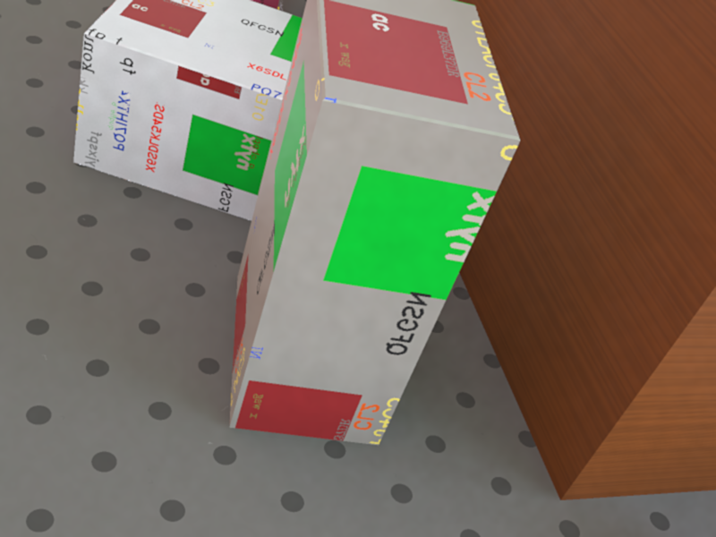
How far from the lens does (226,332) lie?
0.427 metres

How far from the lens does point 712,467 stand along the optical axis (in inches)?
16.54

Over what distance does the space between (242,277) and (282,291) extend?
0.103 meters

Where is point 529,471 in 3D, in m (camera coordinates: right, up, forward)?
(0.078, -0.092, 0.415)

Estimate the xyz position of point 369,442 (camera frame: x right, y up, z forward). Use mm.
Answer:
(5, -76, 400)

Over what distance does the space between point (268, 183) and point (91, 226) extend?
118 mm

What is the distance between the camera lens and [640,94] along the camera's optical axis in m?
0.364

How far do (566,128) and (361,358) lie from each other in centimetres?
14.5

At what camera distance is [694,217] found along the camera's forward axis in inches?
13.09

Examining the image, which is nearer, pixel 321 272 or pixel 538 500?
pixel 321 272

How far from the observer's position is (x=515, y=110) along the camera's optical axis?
0.456 m

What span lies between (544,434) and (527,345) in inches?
1.69

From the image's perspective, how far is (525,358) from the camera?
0.439 m

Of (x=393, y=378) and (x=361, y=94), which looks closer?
(x=361, y=94)

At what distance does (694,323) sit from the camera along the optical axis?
33.4 cm

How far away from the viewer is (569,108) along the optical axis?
0.410 m

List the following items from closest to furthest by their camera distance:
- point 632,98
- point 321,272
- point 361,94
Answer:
1. point 361,94
2. point 321,272
3. point 632,98

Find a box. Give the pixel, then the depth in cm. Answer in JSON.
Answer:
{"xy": [185, 96], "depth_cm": 44.9}
